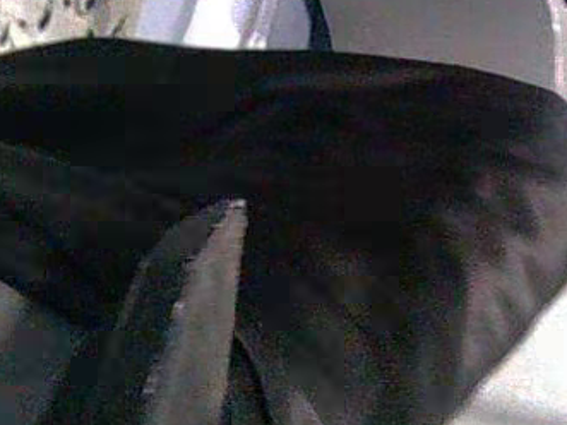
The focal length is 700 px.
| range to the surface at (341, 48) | 9.5 inches |
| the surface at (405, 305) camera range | 4.9 inches |
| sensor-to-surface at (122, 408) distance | 2.9 inches |
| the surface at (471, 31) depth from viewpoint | 8.0 inches |
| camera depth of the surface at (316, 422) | 4.2 inches |
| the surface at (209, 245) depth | 3.7 inches |
